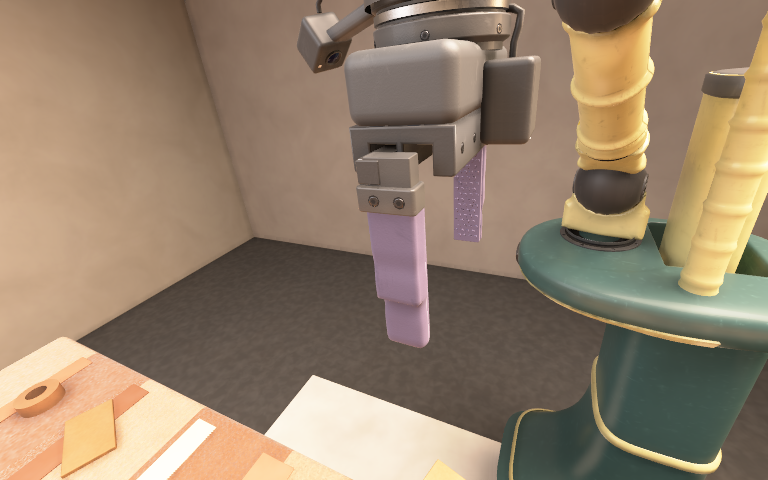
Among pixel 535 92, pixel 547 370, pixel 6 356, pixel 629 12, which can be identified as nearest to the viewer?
pixel 535 92

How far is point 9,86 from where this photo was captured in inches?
70.40

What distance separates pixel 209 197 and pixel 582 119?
299.0 cm

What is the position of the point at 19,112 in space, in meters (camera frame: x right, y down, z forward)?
(-1.960, -0.686, 1.832)

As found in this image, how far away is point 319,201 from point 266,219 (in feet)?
2.302

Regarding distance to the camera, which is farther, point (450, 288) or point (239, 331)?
point (450, 288)

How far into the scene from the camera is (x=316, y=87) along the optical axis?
2354 mm

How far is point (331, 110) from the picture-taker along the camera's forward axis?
2.381 meters

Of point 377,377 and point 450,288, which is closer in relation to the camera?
point 377,377

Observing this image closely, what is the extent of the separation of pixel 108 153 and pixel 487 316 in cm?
261.5

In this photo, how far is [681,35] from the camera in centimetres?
146.9

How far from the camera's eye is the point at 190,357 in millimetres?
1948

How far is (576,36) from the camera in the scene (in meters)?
0.390

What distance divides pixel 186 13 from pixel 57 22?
0.861 metres

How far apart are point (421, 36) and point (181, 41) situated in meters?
3.170

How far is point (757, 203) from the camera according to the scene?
510 millimetres

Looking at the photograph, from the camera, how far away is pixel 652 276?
1.791 ft

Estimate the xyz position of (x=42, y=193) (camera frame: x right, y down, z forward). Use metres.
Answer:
(-1.957, -0.266, 1.952)

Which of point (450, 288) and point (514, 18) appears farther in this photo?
point (450, 288)

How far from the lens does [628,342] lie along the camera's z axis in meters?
0.646

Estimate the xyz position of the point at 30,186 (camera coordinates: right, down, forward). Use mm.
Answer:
(-1976, -299, 1905)

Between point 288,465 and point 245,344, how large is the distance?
1593 millimetres

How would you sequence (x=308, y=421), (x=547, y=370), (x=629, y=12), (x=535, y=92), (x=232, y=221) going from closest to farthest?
(x=535, y=92) < (x=629, y=12) < (x=308, y=421) < (x=547, y=370) < (x=232, y=221)
